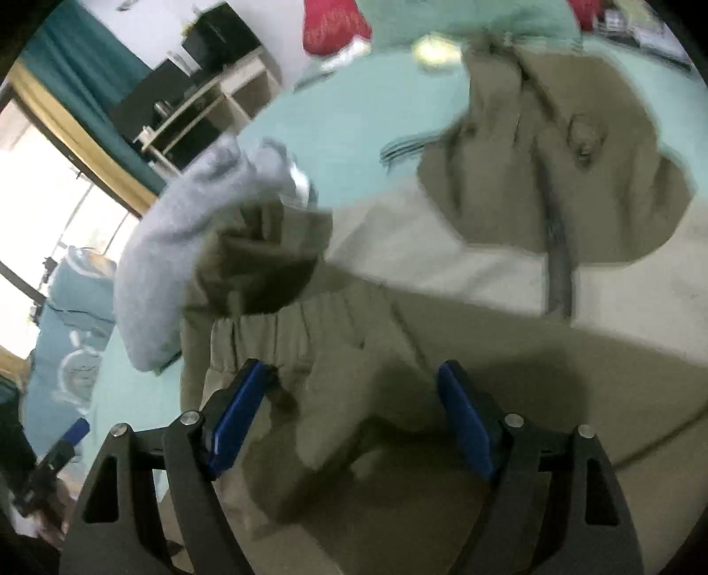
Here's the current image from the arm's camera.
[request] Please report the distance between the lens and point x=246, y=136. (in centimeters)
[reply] Approx. 58.2 centimeters.
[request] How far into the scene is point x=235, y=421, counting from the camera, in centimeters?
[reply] Approx. 7.2 centimeters.
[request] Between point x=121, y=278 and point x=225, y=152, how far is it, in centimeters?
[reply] Approx. 19.0 centimeters.
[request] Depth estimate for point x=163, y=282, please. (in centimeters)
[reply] Approx. 19.9 centimeters.
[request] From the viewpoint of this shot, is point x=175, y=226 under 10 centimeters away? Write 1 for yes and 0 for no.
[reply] 0
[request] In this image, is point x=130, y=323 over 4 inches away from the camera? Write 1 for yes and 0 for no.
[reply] 1
